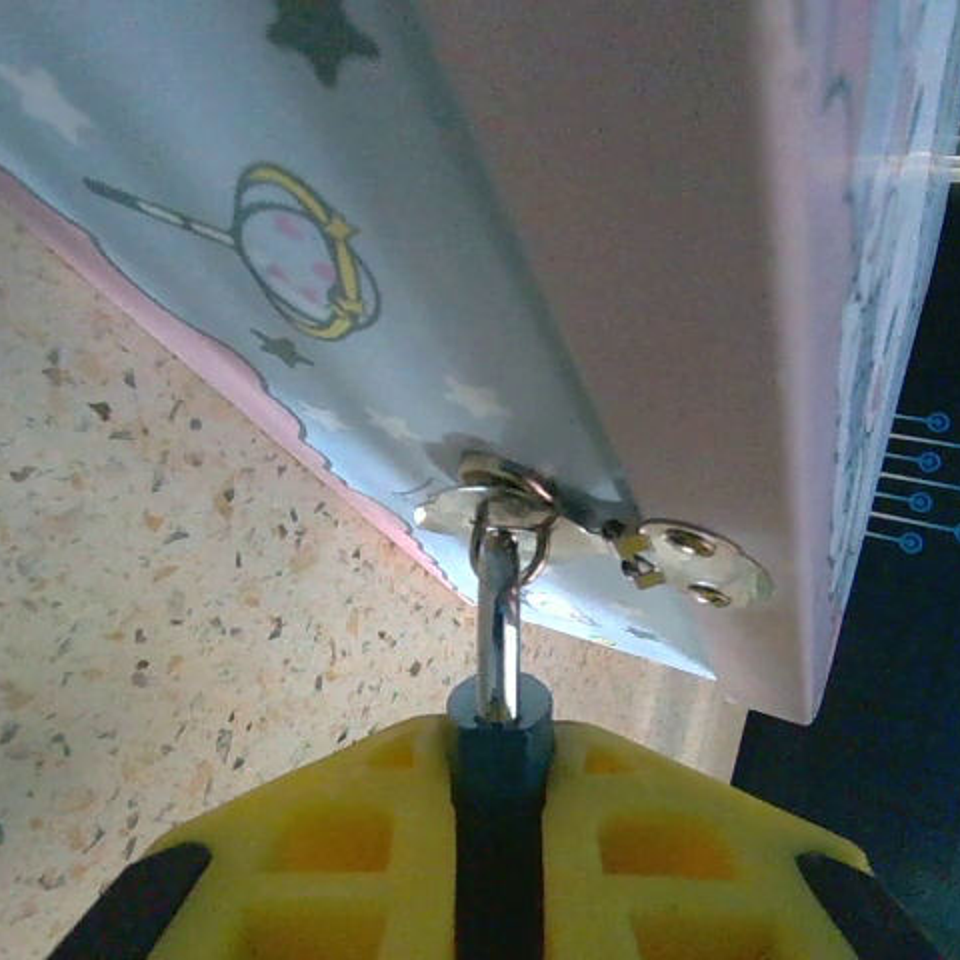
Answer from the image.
[INFO] the tin box near <651, 241> left/right from fingers: 8mm right
[INFO] TCP centering move for the small dark padlock near <501, 745>: 0mm right, 17mm up
